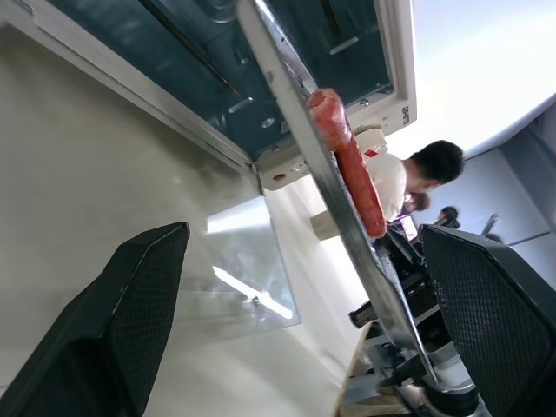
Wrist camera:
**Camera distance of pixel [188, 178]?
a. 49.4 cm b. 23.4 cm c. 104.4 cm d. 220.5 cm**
b.

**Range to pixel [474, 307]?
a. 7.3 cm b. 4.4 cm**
a.

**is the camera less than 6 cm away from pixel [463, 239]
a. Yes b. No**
b.

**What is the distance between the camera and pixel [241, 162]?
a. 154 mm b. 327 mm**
b.

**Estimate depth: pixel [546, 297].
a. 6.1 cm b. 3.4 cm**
a.

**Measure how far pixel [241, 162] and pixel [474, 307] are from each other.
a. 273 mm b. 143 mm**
a.

